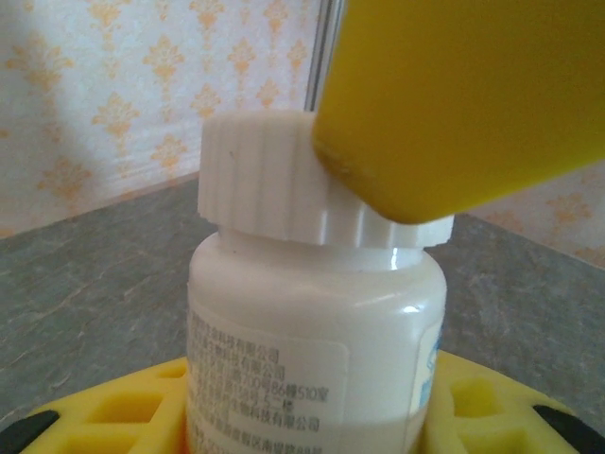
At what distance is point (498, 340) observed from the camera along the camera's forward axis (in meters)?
0.356

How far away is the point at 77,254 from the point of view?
1.220 feet

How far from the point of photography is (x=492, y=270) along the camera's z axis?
1.516 ft

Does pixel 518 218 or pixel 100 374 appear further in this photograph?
pixel 518 218

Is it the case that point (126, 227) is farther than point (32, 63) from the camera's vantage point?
Yes

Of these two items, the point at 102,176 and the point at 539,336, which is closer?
the point at 539,336

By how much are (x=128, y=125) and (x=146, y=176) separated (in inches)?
3.06

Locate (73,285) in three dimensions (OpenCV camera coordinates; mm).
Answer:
(-205, 52, 336)

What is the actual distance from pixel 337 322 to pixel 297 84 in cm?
72.0

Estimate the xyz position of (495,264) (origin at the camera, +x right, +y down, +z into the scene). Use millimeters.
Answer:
(254, 47, 474)

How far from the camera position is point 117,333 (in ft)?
0.981

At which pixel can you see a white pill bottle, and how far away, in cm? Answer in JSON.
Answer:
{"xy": [312, 323], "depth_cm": 4.9}

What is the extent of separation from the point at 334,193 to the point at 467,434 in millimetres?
41

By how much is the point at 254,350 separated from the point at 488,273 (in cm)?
47.1

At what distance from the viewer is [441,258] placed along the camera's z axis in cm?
46.8

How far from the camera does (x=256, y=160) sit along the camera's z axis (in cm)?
4.9

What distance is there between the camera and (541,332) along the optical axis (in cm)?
37.6

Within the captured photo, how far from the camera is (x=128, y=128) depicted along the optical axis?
1.518ft
